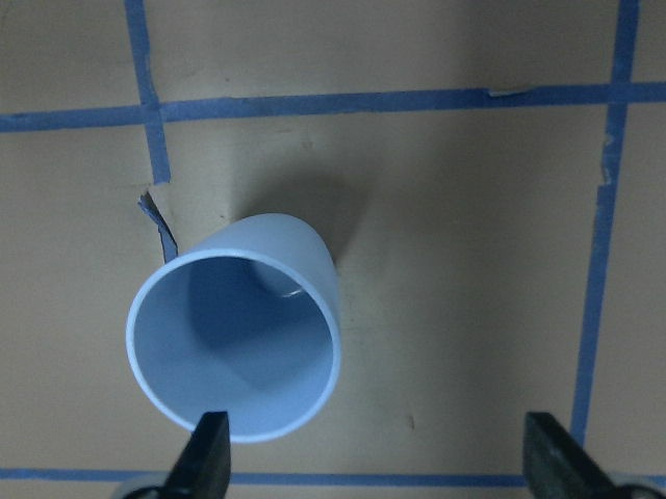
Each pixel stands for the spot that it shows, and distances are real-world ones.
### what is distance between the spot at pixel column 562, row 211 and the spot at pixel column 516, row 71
Around 7.8cm.

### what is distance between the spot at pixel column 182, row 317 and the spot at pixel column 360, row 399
Around 13.6cm.

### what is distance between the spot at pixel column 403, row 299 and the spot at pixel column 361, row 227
Around 5.0cm.

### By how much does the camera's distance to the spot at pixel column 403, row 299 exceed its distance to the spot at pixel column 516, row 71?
Looks like 4.1cm.

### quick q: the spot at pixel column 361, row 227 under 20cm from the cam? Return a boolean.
false

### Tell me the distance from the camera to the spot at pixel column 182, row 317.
That's 21.7cm.

